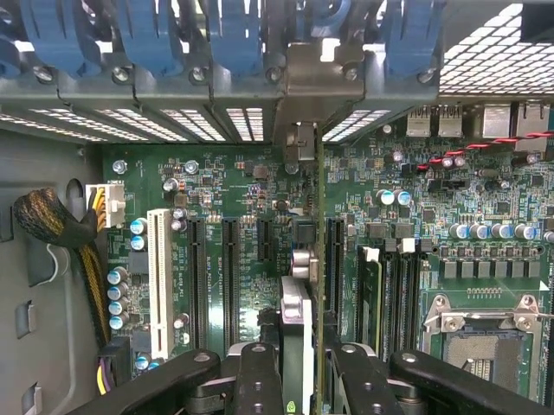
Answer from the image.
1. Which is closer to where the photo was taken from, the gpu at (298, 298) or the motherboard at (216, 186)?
Closer: the gpu
